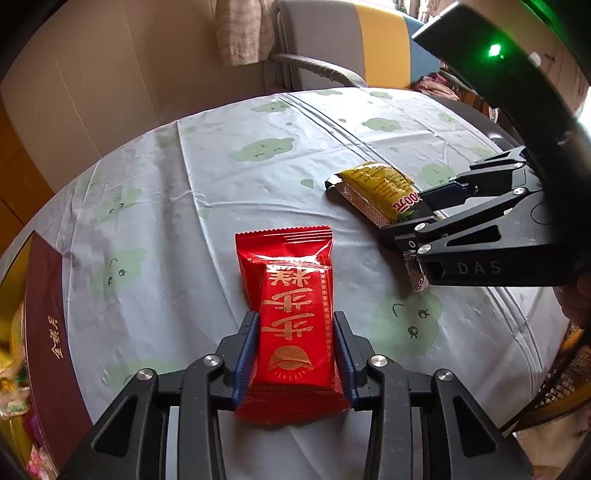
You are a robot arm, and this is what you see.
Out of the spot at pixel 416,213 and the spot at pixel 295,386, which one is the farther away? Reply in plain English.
The more distant is the spot at pixel 416,213.

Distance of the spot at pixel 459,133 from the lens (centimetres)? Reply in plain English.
The spot at pixel 459,133 sits about 29.1 cm away.

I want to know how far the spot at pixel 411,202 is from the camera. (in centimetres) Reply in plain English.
About 14.3 cm from the camera.

